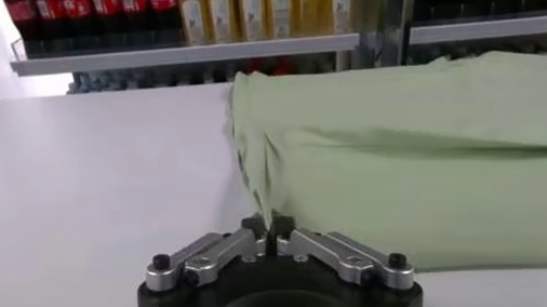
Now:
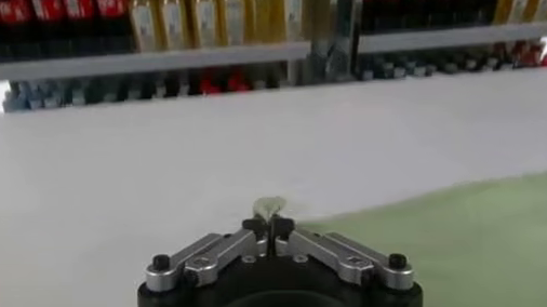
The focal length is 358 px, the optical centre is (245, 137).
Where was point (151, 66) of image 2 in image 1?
[200, 58]
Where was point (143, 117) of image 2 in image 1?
[185, 101]
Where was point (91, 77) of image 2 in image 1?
[144, 68]
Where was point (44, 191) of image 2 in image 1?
[93, 164]
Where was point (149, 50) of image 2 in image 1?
[198, 42]
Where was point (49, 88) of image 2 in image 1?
[106, 79]
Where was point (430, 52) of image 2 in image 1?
[494, 43]
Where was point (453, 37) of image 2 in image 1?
[519, 25]
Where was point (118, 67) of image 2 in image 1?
[168, 59]
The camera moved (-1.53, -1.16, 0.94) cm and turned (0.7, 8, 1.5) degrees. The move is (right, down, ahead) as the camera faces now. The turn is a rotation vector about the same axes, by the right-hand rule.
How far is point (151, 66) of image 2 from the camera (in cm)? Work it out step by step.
Same point in image 1: (200, 58)
Lens distortion: small
With the camera's turn undone = (200, 58) rotated by (-0.7, -8, -1.5) degrees = (146, 62)
Disparity in x = 146 - 151 = -5 px, too small to triangulate
Estimated depth ≈ 86.6 cm
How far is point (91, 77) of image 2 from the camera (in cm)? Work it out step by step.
Same point in image 1: (144, 68)
Lens distortion: small
With the camera's turn undone = (144, 68) rotated by (-0.7, -8, -1.5) degrees = (86, 73)
Disparity in x = 86 - 91 = -5 px, too small to triangulate
Estimated depth ≈ 106.8 cm
